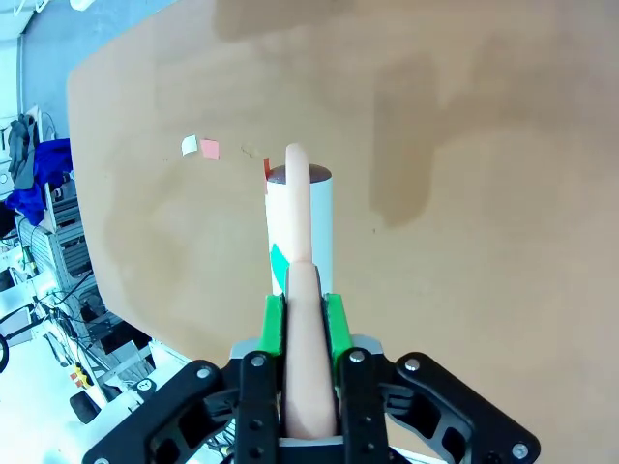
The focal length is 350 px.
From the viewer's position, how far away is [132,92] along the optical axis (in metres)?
0.48

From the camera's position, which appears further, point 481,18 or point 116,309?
point 116,309

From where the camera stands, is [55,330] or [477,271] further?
[55,330]

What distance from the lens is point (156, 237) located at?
1.803ft

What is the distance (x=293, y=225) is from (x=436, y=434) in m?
0.11

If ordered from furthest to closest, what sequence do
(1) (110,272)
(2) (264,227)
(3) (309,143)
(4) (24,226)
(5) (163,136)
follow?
(4) (24,226)
(1) (110,272)
(5) (163,136)
(2) (264,227)
(3) (309,143)

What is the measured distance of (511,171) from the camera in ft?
0.82

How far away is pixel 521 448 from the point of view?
7.5cm

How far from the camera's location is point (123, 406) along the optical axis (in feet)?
2.17

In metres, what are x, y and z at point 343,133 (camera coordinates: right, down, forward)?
(0.032, -0.099, 0.322)

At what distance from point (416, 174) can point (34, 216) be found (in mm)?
1735

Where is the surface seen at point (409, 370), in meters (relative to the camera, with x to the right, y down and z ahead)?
(0.032, 0.043, 0.105)

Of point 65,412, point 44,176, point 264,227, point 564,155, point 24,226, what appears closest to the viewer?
point 564,155

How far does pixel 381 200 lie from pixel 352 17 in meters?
0.18

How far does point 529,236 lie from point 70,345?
2075 mm

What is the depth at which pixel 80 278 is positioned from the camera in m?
1.50

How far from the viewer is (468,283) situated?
29.8 centimetres

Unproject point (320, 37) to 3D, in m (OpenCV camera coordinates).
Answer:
(0.010, -0.195, 0.303)

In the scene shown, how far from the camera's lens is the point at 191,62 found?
39.9 cm

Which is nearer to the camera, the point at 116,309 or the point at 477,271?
the point at 477,271

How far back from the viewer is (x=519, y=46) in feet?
0.70

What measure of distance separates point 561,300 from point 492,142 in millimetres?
152

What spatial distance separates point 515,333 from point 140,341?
7.396 ft
